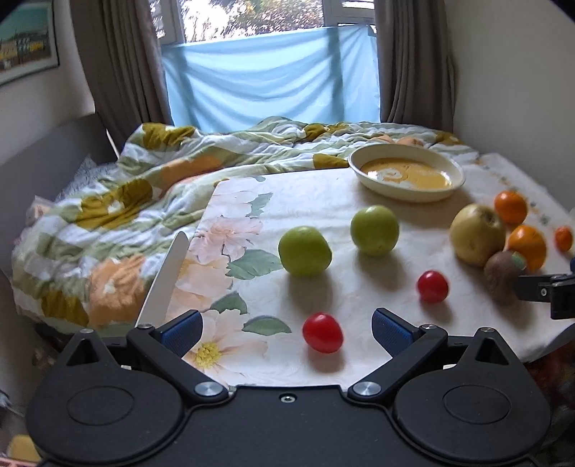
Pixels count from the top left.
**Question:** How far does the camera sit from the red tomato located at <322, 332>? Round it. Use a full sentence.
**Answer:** Seen from the camera, the red tomato located at <322, 332> lies at a depth of 19 centimetres.

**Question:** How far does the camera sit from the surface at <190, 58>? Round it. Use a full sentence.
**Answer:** Seen from the camera, the surface at <190, 58> lies at a depth of 118 centimetres.

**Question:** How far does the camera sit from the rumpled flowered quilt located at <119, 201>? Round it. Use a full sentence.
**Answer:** Seen from the camera, the rumpled flowered quilt located at <119, 201> lies at a depth of 81 centimetres.

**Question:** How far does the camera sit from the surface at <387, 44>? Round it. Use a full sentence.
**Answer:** Seen from the camera, the surface at <387, 44> lies at a depth of 104 centimetres.

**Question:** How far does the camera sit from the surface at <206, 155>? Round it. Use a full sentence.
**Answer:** Seen from the camera, the surface at <206, 155> lies at a depth of 89 centimetres.

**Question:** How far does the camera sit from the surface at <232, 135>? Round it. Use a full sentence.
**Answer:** Seen from the camera, the surface at <232, 135> lies at a depth of 94 centimetres.

